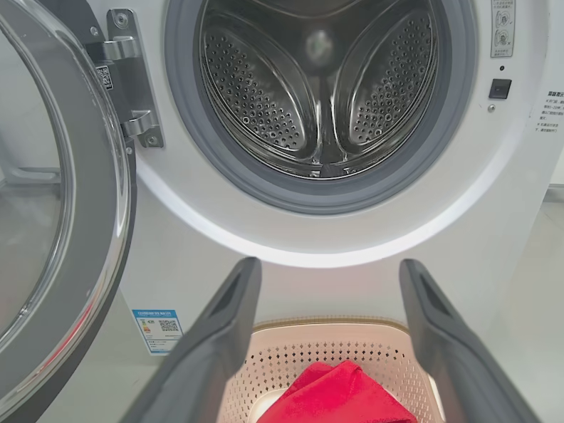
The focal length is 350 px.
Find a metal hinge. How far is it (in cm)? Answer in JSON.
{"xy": [116, 55], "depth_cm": 31.3}
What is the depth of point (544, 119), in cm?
37.9
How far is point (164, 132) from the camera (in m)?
0.385
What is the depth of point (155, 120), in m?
0.372
